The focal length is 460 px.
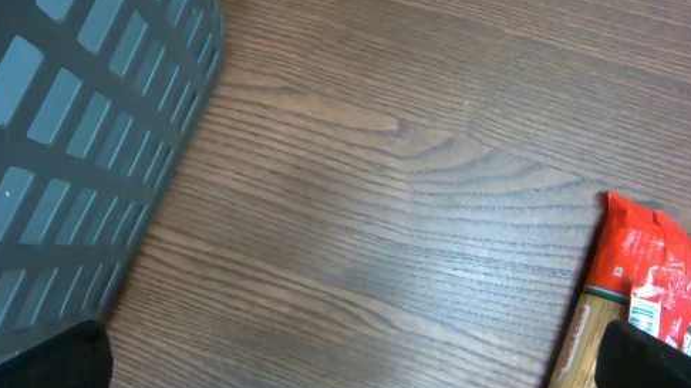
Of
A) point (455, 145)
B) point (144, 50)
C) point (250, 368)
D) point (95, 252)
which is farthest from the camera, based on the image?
point (455, 145)

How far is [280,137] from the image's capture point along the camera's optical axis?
0.326 m

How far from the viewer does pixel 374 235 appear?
1.027 ft

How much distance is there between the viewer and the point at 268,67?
0.334 m

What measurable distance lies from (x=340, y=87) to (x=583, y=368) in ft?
0.884

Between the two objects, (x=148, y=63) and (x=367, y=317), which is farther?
(x=367, y=317)

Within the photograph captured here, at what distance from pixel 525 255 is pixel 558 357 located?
0.221 ft

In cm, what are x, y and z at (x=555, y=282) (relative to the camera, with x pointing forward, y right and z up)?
(30.5, 13.9, -5.8)

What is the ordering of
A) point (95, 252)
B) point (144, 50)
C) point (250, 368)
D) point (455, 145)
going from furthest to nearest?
point (455, 145)
point (250, 368)
point (95, 252)
point (144, 50)

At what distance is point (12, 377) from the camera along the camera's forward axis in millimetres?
69

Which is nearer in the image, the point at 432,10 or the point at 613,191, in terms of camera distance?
the point at 613,191

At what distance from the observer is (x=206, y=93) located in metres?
0.303

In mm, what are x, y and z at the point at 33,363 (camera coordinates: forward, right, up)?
(73, -50, -27)

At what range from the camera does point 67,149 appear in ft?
0.566

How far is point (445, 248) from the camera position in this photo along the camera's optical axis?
31.0 cm

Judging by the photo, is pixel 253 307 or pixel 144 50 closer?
pixel 144 50

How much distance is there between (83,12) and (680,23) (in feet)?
1.265

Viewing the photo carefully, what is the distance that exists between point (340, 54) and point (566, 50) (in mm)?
165

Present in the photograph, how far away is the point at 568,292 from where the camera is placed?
0.996 feet

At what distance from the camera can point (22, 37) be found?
0.131 meters

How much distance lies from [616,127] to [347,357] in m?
0.244

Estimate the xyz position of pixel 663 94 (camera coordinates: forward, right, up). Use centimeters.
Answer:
(32.4, 22.7, 7.1)

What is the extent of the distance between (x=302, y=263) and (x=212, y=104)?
0.131 m
